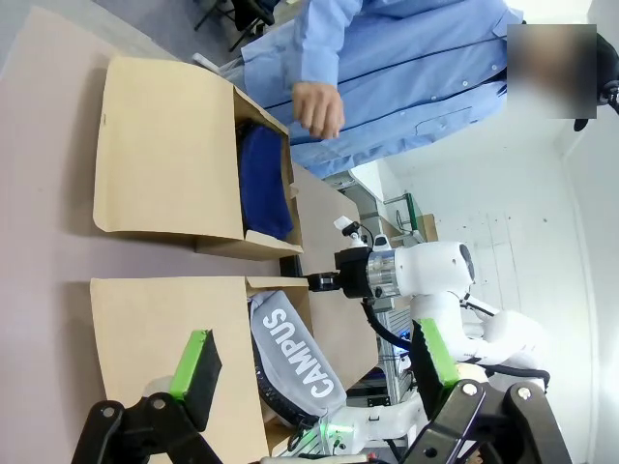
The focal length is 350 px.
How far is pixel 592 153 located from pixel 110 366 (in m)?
4.24

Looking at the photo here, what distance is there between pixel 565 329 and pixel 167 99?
418.9cm

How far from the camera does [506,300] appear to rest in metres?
3.40

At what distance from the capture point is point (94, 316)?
26.9 cm

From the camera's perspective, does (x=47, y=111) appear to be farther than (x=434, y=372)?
Yes

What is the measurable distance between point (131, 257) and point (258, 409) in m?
0.24

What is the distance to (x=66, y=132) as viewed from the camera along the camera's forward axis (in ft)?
1.01

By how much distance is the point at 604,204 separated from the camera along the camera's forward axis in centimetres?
273.1

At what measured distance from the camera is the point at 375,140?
871 millimetres

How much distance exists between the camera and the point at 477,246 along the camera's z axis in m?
3.60

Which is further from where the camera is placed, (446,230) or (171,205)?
(446,230)

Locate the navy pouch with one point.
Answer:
[263, 178]

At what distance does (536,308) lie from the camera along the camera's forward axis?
3.24 meters

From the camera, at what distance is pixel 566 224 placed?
3.20 metres

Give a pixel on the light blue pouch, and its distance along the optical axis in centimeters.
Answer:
(291,359), 50.2 centimeters

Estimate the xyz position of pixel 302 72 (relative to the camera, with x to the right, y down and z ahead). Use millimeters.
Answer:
(-13, -300, 589)

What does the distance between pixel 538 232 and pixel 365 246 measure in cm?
363.0

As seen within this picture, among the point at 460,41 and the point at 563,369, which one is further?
the point at 563,369

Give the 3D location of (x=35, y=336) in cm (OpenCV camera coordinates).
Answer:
(-25.1, 9.1, 24.2)
